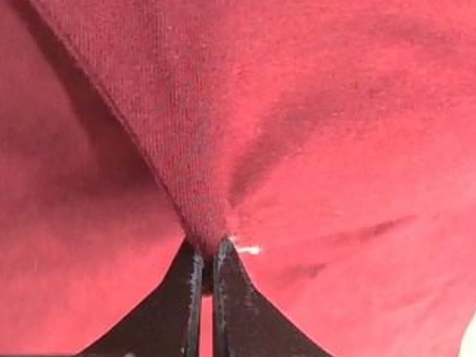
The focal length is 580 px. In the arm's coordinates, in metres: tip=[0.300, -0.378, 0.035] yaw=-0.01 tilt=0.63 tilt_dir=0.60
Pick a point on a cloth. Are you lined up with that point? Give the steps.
Cloth: pixel (40, 49)
Spot straight below the gripper: (174, 216)
Offset right in the image ≈ -0.031 m
Offset up in the image ≈ 0.054 m
Image right, in the arm's axes = (cos(yaw), sin(yaw)) = (cos(-0.01), sin(-0.01)) = (1.000, -0.010)
Image up, in the arm's axes = (-sin(yaw), cos(yaw)) = (0.010, 1.000)
Move = offset right × image right + offset up × image up = -0.031 × (1.000, -0.010) + 0.054 × (0.010, 1.000) = (-0.030, 0.054) m
New position = tip + move = (0.300, -0.378) + (-0.030, 0.054) = (0.270, -0.324) m
Distance to move = √((-0.030)² + 0.054²) = 0.062 m
Lined up (within 0.02 m)? 0.062 ≥ 0.02, so no
